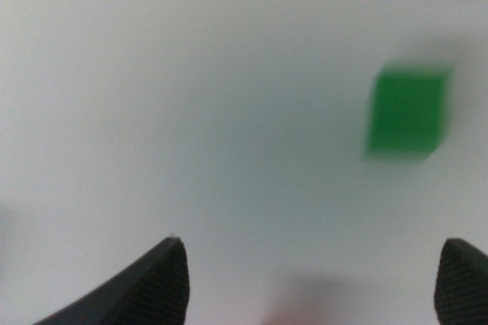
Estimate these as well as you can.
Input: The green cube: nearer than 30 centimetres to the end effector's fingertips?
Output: Yes
